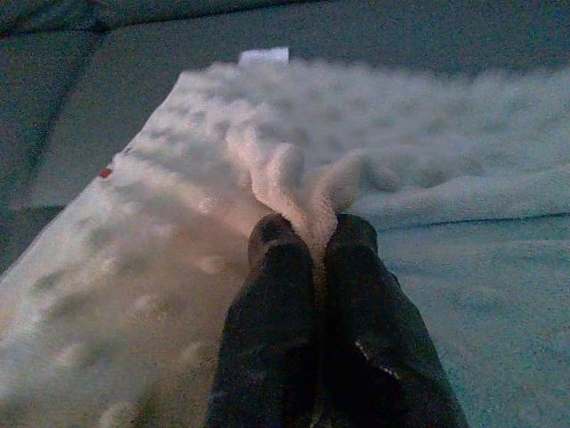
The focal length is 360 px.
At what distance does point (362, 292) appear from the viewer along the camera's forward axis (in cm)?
6.4

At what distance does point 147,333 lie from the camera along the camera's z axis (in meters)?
0.084

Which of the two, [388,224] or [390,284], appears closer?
[390,284]

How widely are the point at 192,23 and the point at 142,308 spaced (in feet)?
1.244

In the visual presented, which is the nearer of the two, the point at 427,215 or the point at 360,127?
the point at 427,215

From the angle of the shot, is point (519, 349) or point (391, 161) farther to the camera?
point (391, 161)

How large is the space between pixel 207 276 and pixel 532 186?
9.8cm

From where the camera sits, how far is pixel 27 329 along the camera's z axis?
0.274 feet

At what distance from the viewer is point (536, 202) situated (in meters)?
0.106

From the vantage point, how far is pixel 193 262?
101 mm

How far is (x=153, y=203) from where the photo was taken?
0.120m

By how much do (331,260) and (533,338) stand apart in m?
0.052

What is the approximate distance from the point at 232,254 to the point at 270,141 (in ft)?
0.152

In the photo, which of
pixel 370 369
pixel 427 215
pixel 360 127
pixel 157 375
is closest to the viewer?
pixel 370 369

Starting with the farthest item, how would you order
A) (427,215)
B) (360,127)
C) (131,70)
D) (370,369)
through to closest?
(131,70) → (360,127) → (427,215) → (370,369)

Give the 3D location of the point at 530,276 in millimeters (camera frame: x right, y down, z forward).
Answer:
(64, 17, 95)

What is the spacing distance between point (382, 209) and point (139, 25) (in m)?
0.399

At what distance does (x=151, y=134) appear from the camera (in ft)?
0.524

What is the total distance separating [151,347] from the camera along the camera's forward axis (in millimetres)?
82

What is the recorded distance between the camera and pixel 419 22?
0.351m

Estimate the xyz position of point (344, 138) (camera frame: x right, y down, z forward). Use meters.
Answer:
(0.022, -0.029, 0.144)

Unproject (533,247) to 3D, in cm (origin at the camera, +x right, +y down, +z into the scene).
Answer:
(6.9, 1.0, 10.1)

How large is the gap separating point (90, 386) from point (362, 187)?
8.7cm
